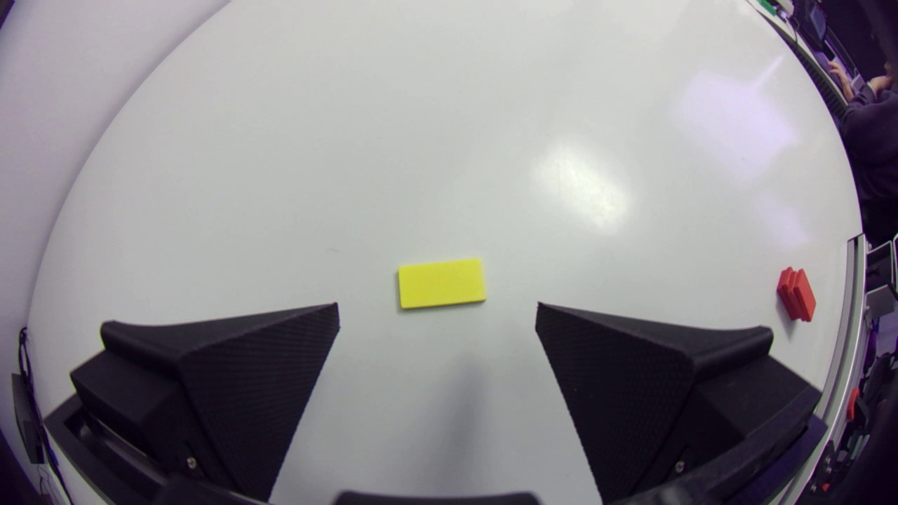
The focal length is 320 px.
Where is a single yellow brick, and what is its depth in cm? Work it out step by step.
Pixel: (442, 282)
Opposite edges: (399, 288), (484, 279)
Size in the image = √((484 - 399)² + (288 - 279)²) = 85 px
True size ≈ 4.2 cm
Depth = focal length × true size / size in the image = 320 × 4.2 / 85 = 15.8 cm
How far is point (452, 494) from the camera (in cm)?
12.3
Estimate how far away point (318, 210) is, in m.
0.176
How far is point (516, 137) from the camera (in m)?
0.182
